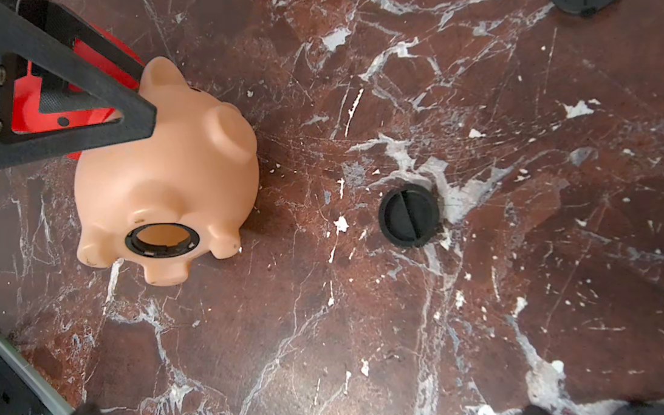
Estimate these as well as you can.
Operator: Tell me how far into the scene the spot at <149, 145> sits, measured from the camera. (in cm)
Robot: 21.6 centimetres
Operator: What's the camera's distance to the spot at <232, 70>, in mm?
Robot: 330 millimetres
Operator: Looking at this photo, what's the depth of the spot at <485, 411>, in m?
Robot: 0.220 metres
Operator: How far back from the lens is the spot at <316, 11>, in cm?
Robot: 30.2 centimetres
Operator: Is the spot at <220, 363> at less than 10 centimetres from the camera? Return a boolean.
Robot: false
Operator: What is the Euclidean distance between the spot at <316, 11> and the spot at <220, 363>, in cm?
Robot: 25.1 centimetres
